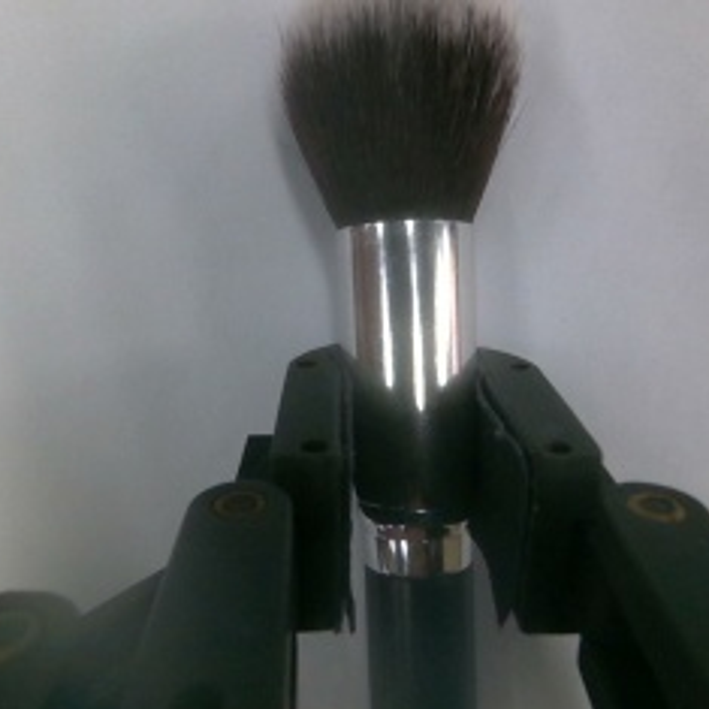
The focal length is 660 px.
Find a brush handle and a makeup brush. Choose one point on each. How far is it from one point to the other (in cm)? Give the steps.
Brush handle: at (417, 607), depth ≈ 8.0 cm
Makeup brush: at (399, 67), depth ≈ 7.4 cm
Gap across the image ≈ 6.3 cm
Depth gap = 8.0 − 7.4 = 0.6 cm
Straight-line distance = √(gap across the image² + depth gap²) = √(6.3² + 0.6²) = 6.3 cm
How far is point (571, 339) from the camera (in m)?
0.11
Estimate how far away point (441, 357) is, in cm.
7.9
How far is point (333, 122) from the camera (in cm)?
7.9
